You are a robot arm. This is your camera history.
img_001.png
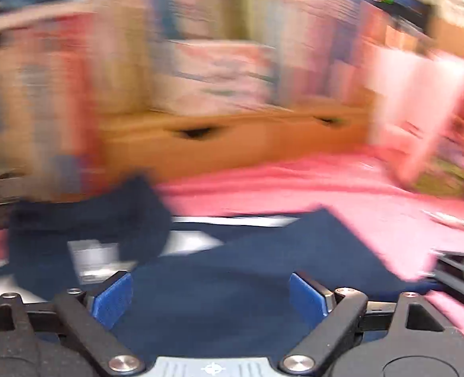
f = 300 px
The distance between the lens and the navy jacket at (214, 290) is 21.1 cm.
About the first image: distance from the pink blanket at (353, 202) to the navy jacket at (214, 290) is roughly 25.1 cm
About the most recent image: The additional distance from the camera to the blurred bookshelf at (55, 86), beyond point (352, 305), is 19.7 cm.
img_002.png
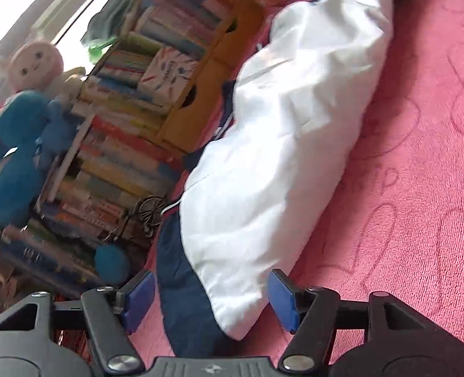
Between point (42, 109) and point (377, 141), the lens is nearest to point (377, 141).
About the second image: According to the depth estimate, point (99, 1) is 73.3 cm from the camera.
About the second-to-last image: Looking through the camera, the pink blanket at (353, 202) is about 37.9 cm away.
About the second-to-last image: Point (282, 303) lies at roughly 21.0 cm from the camera.
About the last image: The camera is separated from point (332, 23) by 24.2 cm.
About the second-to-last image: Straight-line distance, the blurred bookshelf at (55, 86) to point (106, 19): 10.9 cm.
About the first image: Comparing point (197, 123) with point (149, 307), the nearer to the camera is point (149, 307).
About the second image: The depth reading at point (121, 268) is 51.4 cm.
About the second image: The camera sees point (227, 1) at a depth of 72.8 cm.
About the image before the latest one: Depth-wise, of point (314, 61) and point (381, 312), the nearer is point (381, 312).
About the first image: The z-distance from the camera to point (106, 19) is 30.4 cm.
